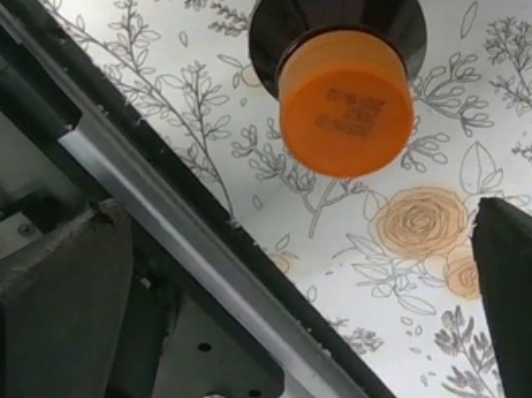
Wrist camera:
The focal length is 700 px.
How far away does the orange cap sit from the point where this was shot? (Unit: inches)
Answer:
About 5.6 in
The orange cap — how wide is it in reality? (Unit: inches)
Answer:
About 1.1 in
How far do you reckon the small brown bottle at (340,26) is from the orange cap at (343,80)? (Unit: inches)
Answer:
About 0.6 in
